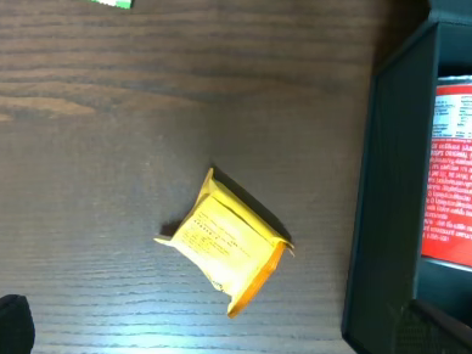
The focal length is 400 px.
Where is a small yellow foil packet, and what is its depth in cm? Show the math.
Position in the image: (225, 239)
Endpoints: (189, 213), (263, 283)
Apparent size = √((263 - 189)² + (283 - 213)²) = 102 px
Real size ≈ 6.3 cm
Distance from the camera = focal length · real size / apparent size = 400 · 6.3 / 102 = 24.7 cm
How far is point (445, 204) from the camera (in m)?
0.20
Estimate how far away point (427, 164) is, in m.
0.19
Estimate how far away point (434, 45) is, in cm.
19.7
